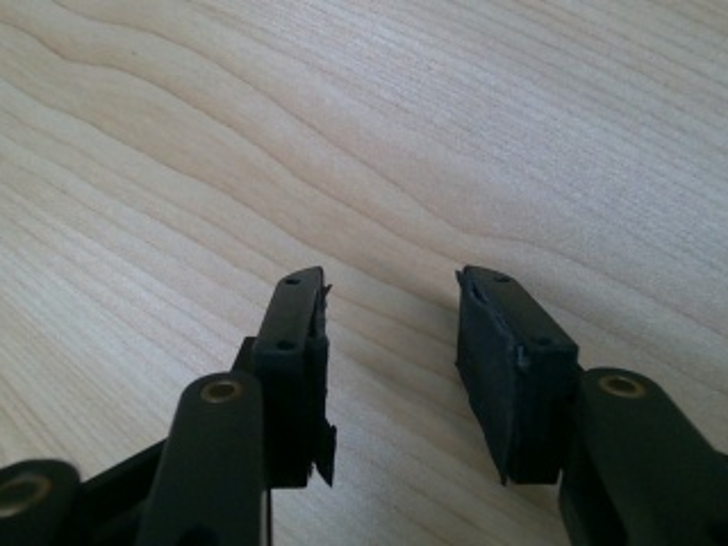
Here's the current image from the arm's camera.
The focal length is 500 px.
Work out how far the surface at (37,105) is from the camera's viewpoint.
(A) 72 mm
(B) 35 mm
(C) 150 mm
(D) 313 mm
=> (C)
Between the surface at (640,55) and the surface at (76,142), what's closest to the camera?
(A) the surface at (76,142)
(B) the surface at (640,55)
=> (B)
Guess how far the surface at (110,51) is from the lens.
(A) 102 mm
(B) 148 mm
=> (B)
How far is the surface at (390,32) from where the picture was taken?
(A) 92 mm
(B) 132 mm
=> (B)
